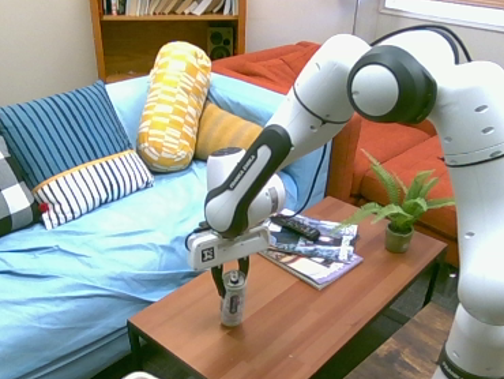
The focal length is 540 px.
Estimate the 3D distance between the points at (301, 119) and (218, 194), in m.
0.21
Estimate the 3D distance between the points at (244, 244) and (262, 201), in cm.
20.1
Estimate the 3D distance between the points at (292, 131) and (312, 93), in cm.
6.9
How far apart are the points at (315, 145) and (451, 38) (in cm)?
25.1
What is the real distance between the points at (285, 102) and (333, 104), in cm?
9.0
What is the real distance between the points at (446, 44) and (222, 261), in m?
0.62
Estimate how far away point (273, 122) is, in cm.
90.7
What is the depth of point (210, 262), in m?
1.19
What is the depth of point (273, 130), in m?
0.89
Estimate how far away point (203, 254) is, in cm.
116.8
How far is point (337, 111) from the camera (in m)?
0.85
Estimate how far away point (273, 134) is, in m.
0.89
